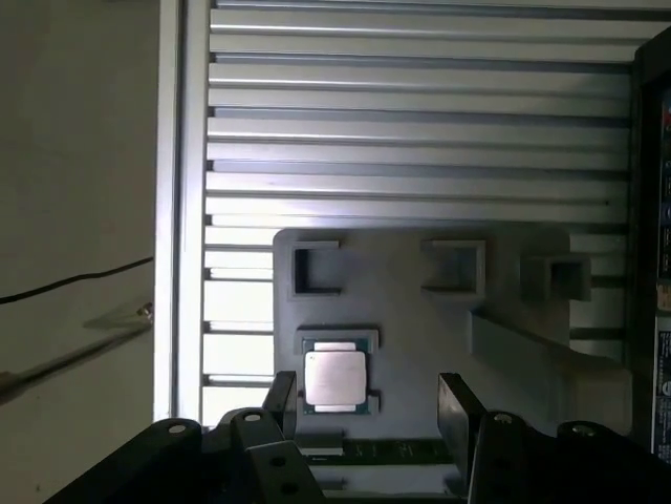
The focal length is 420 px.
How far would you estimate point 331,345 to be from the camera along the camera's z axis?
289mm

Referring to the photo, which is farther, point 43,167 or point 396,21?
point 43,167

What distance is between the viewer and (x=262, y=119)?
1.003ft

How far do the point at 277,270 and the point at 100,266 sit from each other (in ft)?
3.372

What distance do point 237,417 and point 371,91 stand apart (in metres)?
0.261

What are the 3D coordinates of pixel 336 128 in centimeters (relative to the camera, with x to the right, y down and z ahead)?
(0.0, -9.5, 30.6)

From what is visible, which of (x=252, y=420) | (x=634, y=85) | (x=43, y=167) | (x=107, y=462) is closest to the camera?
(x=107, y=462)

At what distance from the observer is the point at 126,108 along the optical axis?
1.122 metres

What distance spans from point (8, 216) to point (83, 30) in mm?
547

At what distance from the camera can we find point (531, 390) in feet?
0.655

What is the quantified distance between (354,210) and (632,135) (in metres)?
0.211

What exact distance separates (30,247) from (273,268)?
3.739ft

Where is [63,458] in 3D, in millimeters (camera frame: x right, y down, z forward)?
(-770, 567, 1154)

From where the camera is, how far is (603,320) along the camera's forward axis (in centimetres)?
30.9

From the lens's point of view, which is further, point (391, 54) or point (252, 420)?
point (391, 54)

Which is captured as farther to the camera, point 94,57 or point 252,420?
point 94,57

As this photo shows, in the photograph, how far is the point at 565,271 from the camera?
0.904 ft

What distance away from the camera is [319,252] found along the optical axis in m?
0.300

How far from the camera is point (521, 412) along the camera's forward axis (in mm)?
306

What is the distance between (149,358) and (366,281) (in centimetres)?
103.8

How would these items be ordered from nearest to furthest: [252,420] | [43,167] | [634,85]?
[252,420] < [634,85] < [43,167]

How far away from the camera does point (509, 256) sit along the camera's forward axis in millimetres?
303

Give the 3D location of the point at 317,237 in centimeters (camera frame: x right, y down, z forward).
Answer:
(-1.4, -1.4, 30.2)
